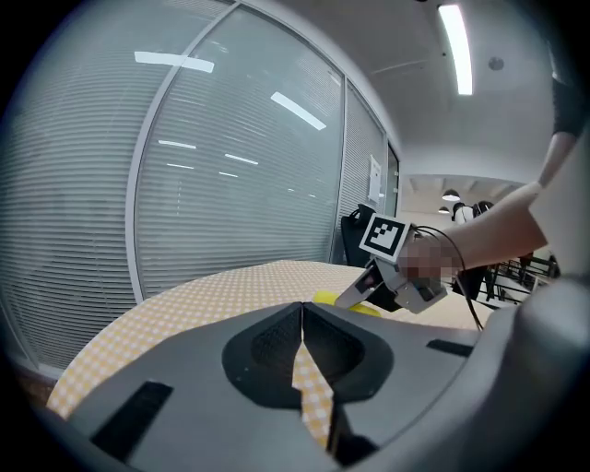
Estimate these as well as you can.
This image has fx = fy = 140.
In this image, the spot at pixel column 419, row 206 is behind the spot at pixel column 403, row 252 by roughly 2.062 meters.
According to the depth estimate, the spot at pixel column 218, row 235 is 0.506 meters from the camera.
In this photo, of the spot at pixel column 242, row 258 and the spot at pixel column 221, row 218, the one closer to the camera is the spot at pixel column 221, row 218.
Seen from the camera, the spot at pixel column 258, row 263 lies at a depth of 0.639 meters.
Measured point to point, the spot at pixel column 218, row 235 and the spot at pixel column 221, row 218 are 0.071 meters apart.
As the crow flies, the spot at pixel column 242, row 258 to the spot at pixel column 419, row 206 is 3.248 meters.
